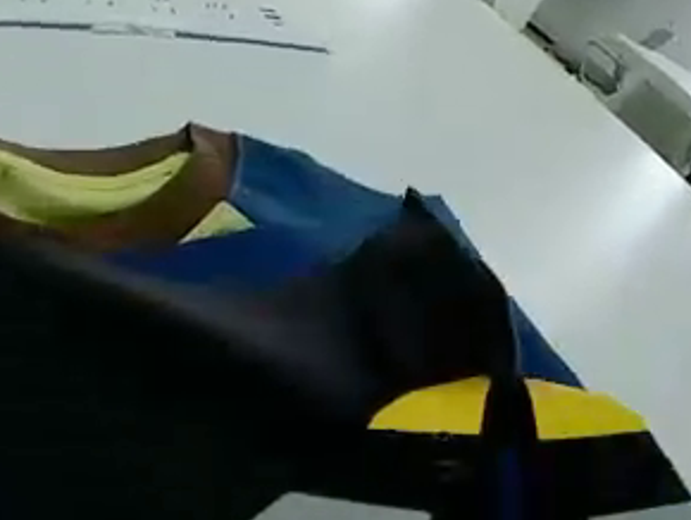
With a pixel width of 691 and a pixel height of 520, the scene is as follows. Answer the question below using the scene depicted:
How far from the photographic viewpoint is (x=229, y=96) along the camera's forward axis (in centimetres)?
24.4

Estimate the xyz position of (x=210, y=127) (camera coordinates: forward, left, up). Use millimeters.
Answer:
(222, 64, 57)

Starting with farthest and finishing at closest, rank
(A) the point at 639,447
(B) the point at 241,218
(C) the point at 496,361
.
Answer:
(B) the point at 241,218 → (C) the point at 496,361 → (A) the point at 639,447

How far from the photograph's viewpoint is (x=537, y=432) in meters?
0.093

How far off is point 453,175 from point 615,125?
15.53 inches

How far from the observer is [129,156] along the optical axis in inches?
7.15

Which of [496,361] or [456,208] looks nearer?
[496,361]

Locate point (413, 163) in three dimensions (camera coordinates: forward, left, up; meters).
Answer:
(0.276, -0.038, 0.054)

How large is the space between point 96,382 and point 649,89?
2.322 meters

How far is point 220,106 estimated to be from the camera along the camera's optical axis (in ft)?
0.772

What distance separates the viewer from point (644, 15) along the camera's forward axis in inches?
140.93

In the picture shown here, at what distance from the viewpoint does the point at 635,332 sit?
9.80 inches

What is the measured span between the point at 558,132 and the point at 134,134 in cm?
37.3

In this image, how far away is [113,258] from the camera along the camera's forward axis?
5.91 inches

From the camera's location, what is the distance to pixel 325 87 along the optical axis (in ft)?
0.959

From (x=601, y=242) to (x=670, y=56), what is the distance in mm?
4534

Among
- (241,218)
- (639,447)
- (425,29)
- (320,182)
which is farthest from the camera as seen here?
(425,29)

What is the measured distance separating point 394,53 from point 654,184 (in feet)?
1.023

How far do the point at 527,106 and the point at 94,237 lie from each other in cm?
40.2

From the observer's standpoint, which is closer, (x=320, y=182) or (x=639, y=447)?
(x=639, y=447)

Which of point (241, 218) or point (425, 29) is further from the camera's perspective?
point (425, 29)

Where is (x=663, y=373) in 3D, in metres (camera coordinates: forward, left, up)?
(0.231, -0.167, -0.070)

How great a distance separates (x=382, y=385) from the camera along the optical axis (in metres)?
0.145
